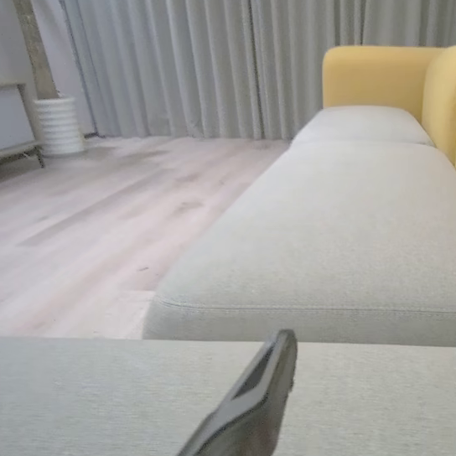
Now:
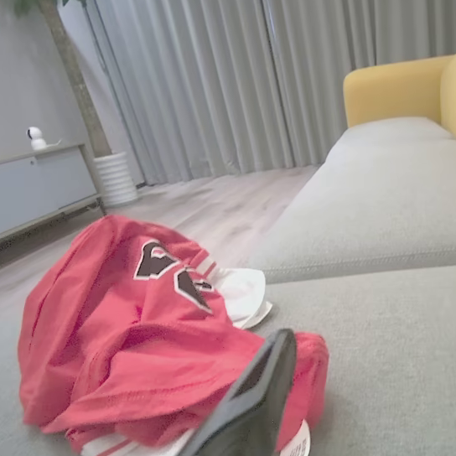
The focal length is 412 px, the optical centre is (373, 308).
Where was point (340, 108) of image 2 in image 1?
[318, 83]
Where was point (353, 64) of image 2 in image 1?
[337, 38]
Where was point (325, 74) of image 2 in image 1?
[306, 42]
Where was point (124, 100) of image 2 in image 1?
[80, 37]
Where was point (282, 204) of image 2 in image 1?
[241, 182]
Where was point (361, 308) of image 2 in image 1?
hidden
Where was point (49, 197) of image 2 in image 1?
out of view
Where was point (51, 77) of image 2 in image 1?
out of view
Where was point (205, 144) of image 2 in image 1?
[167, 100]
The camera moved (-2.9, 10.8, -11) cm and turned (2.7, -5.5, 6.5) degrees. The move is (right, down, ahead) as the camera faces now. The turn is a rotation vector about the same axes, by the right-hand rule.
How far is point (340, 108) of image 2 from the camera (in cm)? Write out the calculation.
In image 1: (318, 83)
Lens distortion: small
Without the rotation = (318, 83) rotated by (-2.7, 5.5, -6.5) degrees = (336, 115)
Parallax in y = 115 - 108 = 7 px, too small to triangulate
Depth ≈ 346.0 cm
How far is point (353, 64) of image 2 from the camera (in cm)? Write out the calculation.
In image 1: (337, 38)
Lens distortion: small
Without the rotation = (337, 38) rotated by (-2.7, 5.5, -6.5) degrees = (349, 70)
Parallax in y = 70 - 64 = 6 px, too small to triangulate
Depth ≈ 330.1 cm
